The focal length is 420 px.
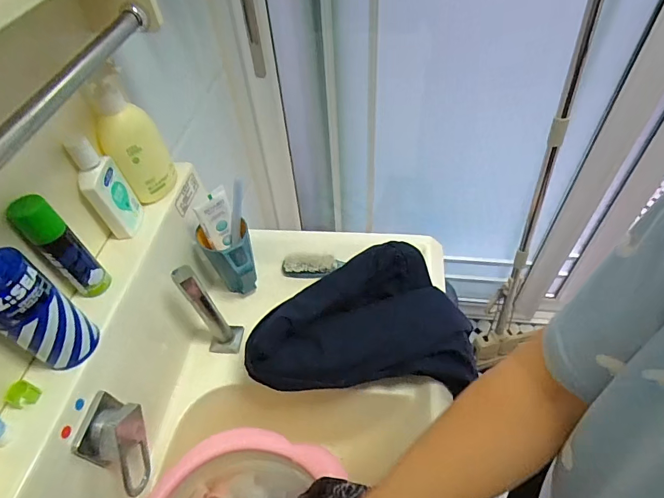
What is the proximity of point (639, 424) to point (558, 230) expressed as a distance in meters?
1.110

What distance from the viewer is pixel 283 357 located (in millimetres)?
499

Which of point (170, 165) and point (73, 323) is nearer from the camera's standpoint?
point (73, 323)

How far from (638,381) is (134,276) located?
0.552 meters

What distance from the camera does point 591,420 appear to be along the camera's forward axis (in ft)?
0.864

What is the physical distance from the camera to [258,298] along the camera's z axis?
0.651 meters

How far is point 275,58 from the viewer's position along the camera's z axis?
35.26 inches

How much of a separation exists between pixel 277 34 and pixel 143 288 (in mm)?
587

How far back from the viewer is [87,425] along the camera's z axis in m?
0.412

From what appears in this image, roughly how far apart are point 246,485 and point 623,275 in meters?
0.485

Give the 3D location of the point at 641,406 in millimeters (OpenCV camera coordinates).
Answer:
(166, 85, 223)

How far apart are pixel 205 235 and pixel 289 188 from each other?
2.055 ft

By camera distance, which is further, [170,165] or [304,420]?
[304,420]

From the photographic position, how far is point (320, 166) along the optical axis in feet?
3.858

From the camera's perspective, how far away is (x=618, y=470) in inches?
9.45

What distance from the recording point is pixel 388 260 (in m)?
0.553

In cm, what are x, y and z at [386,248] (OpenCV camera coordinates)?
(7.3, -0.1, 56.2)

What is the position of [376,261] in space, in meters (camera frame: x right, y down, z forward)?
(0.059, 0.016, 0.548)

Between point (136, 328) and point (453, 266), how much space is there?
3.346 feet

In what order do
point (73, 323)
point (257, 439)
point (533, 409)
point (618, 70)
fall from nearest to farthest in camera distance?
point (533, 409)
point (73, 323)
point (257, 439)
point (618, 70)

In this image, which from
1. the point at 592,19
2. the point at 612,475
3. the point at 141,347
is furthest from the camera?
the point at 592,19

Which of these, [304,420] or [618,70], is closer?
[304,420]

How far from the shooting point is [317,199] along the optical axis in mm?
1259
